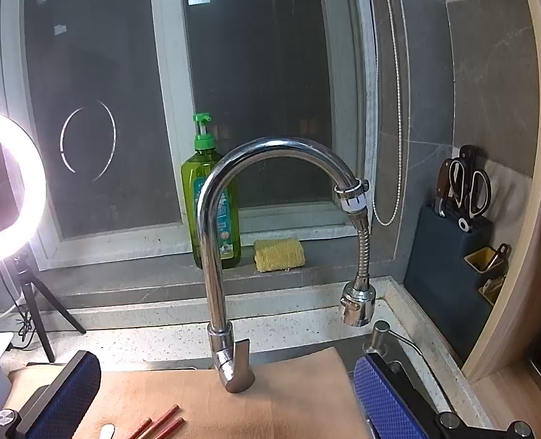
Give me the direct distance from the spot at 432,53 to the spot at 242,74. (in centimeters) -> It comes to 37.4cm.
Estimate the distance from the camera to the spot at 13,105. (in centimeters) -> About 43.3cm.
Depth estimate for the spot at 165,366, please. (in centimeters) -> Looks like 43.9cm.
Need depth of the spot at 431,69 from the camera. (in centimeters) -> That's 45.5cm.
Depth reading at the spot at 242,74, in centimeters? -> 55.5cm, roughly.
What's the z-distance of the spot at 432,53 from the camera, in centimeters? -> Its depth is about 44.5cm.
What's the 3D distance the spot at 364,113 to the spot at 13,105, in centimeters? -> roughly 73.6cm
